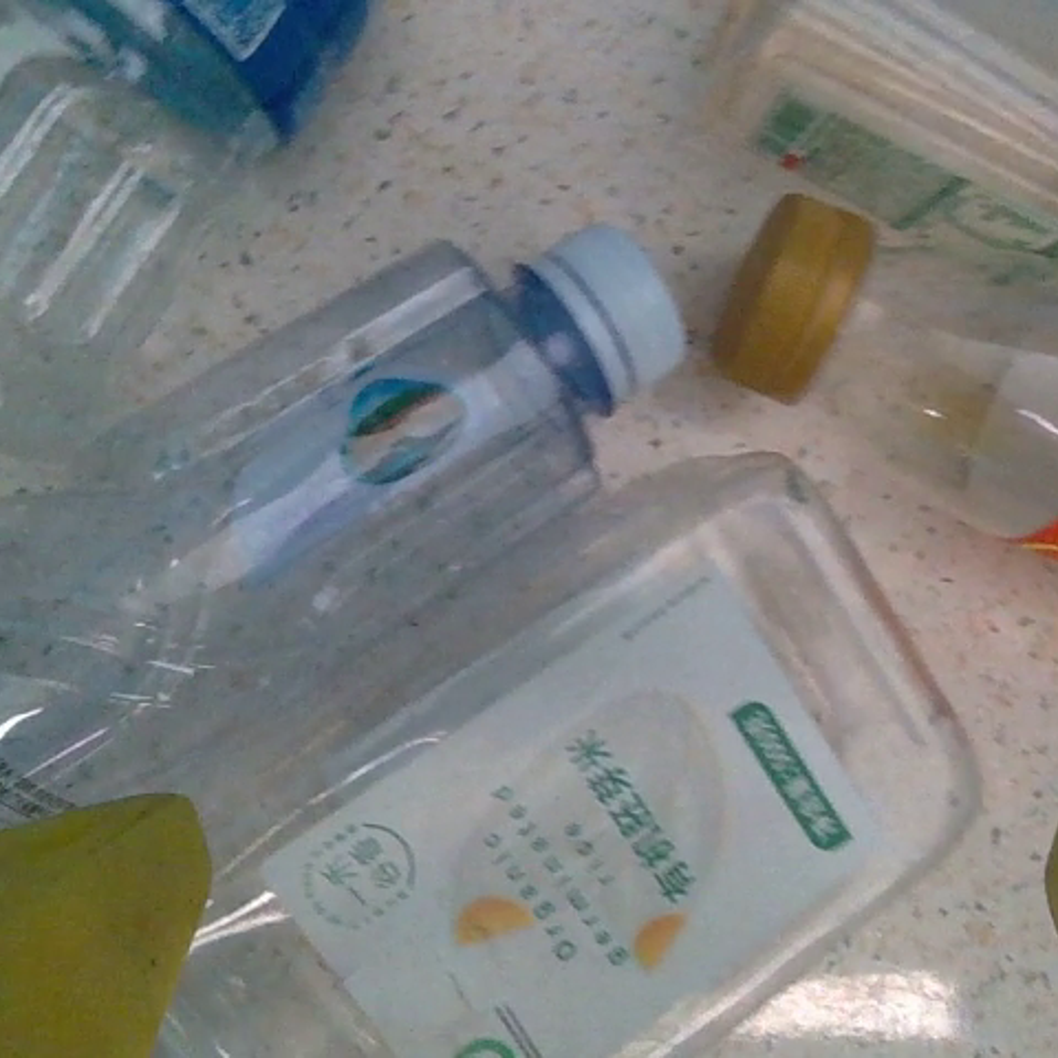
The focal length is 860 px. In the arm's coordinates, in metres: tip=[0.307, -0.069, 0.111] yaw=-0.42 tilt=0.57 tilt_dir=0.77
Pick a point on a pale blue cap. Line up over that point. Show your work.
Pale blue cap: at (613, 314)
Where the gripper would land: (559, 752)
Gap right in the image ≈ 0.010 m
Gap up in the image ≈ 0.075 m
Image right, in the arm's axes = (cos(yaw), sin(yaw)) = (cos(-0.42), sin(-0.42)) = (0.913, -0.408)
Image up, in the arm's axes = (-sin(yaw), cos(yaw)) = (0.408, 0.913)
Move = gap right · image right + gap up · image up = 0.010 · (0.913, -0.408) + 0.075 · (0.408, 0.913) = (0.040, 0.064) m
New position = tip + move = (0.307, -0.069) + (0.040, 0.064) = (0.347, -0.005) m
Length of the move = √(0.040² + 0.064²) = 0.075 m
Lined up already (within 0.02 m)? 0.075 ≥ 0.02, so no
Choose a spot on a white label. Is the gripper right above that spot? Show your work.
White label: at (635, 816)
Where the gripper would land: (559, 752)
Gap right in the image ≈ 0.013 m
Gap up in the image ≈ -0.012 m
Image right, in the arm's axes = (cos(yaw), sin(yaw)) = (cos(-0.42), sin(-0.42)) = (0.913, -0.408)
Image up, in the arm's axes = (-sin(yaw), cos(yaw)) = (0.408, 0.913)
Move = gap right · image right + gap up · image up = 0.013 · (0.913, -0.408) + (-0.012) · (0.408, 0.913) = (0.007, -0.016) m
New position = tip + move = (0.307, -0.069) + (0.007, -0.016) = (0.314, -0.085) m
Length of the move = √(0.007² + (-0.016)²) = 0.017 m
Lined up (within 0.02 m)? 0.017 < 0.02, so yes
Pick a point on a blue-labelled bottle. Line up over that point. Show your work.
Blue-labelled bottle: at (236, 45)
Where the gripper would land: (559, 752)
Gap right in the image ≈ -0.052 m
Gap up in the image ≈ 0.112 m
Image right, in the arm's axes = (cos(yaw), sin(yaw)) = (cos(-0.42), sin(-0.42)) = (0.913, -0.408)
Image up, in the arm's axes = (-sin(yaw), cos(yaw)) = (0.408, 0.913)
Move = gap right · image right + gap up · image up = -0.052 · (0.913, -0.408) + 0.112 · (0.408, 0.913) = (-0.002, 0.123) m
New position = tip + move = (0.307, -0.069) + (-0.002, 0.123) = (0.305, 0.054) m
Length of the move = √((-0.002)² + 0.123²) = 0.123 m
Lined up already (within 0.02 m)? 0.123 ≥ 0.02, so no
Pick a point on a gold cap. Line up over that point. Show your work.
Gold cap: at (794, 300)
Where the gripper would land: (559, 752)
Gap right in the image ≈ 0.046 m
Gap up in the image ≈ 0.079 m
Image right, in the arm's axes = (cos(yaw), sin(yaw)) = (cos(-0.42), sin(-0.42)) = (0.913, -0.408)
Image up, in the arm's axes = (-sin(yaw), cos(yaw)) = (0.408, 0.913)
Move = gap right · image right + gap up · image up = 0.046 · (0.913, -0.408) + 0.079 · (0.408, 0.913) = (0.074, 0.053) m
New position = tip + move = (0.307, -0.069) + (0.074, 0.053) = (0.381, -0.016) m
Length of the move = √(0.074² + 0.053²) = 0.091 m
Lined up already (within 0.02 m)? 0.091 ≥ 0.02, so no
